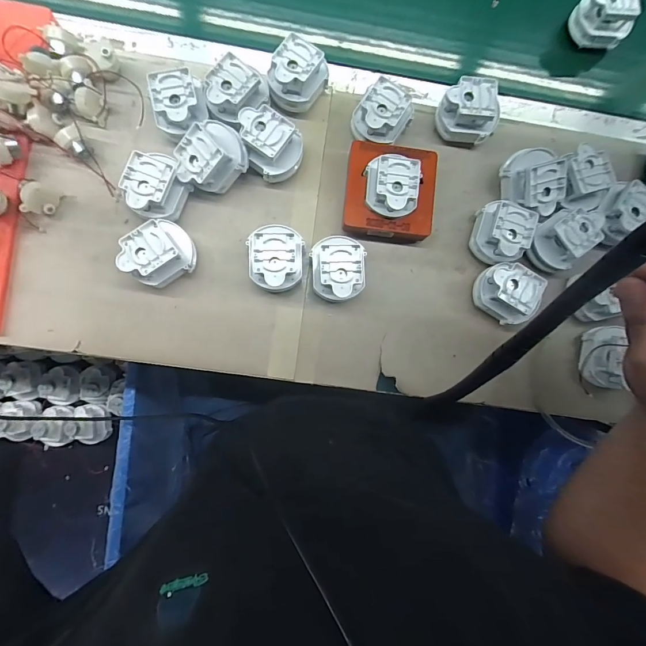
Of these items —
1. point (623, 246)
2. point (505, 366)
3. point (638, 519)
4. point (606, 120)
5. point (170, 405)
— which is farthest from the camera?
point (170, 405)

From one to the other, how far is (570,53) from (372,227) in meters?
0.36

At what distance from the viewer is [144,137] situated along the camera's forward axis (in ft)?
1.34

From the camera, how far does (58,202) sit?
0.40 meters

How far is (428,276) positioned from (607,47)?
358mm

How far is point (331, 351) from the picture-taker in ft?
1.36

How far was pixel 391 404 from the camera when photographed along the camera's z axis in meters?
0.40

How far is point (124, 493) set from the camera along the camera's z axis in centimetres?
54.6

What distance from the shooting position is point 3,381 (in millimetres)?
619

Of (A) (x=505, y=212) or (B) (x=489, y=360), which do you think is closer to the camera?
(B) (x=489, y=360)

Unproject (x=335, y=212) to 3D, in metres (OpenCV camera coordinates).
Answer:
(0.014, -0.128, 0.415)

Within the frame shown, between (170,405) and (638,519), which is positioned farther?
(170,405)

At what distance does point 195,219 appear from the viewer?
0.41 metres

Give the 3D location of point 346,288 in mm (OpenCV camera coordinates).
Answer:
(25, -36, 371)

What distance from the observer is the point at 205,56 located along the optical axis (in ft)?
1.39

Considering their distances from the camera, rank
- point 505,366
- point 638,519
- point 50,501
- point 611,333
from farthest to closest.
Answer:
1. point 50,501
2. point 611,333
3. point 638,519
4. point 505,366

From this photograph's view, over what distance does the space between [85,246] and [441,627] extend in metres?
0.51

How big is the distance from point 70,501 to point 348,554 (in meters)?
0.60

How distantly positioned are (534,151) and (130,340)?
48.6cm

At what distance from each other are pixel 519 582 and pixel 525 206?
1.184ft

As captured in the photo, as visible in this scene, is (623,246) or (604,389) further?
(604,389)

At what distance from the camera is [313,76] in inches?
15.76

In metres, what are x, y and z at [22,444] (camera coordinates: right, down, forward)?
(-0.545, 0.221, 0.650)
